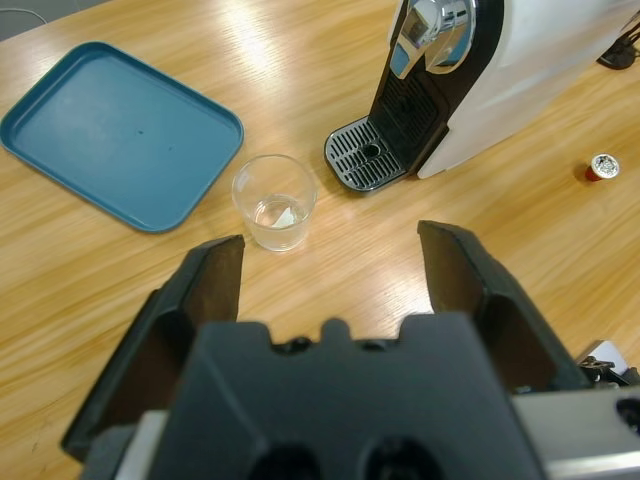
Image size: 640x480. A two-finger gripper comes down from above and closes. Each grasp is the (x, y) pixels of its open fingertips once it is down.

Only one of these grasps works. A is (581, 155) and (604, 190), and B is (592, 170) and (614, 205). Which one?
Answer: A

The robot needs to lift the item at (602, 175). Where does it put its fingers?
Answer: [[584, 154], [607, 188]]

